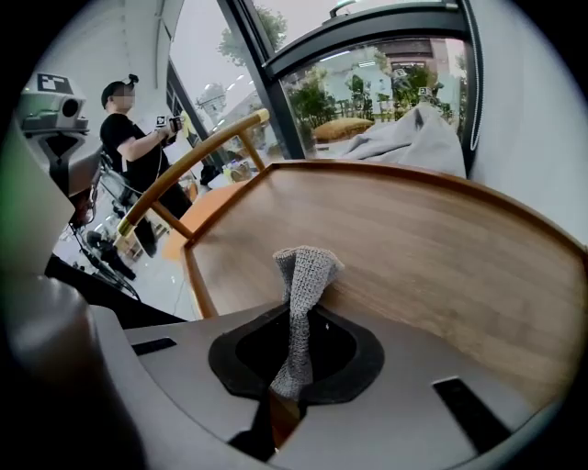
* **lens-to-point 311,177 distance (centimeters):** 23.1
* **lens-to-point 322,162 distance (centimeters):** 23.0
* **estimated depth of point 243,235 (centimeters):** 19.9
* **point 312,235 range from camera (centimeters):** 15.3
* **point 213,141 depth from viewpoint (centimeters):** 21.5
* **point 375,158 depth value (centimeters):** 36.2
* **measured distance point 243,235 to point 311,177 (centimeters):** 15.0
